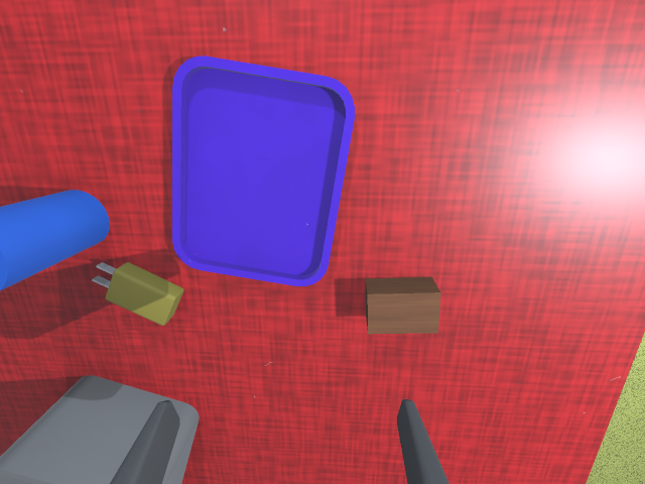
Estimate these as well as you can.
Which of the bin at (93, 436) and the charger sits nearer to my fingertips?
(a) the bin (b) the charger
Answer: b
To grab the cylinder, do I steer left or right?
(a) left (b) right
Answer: a
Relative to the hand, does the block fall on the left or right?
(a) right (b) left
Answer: a
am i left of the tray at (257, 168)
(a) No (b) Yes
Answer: a
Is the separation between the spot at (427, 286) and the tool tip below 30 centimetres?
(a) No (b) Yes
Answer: b
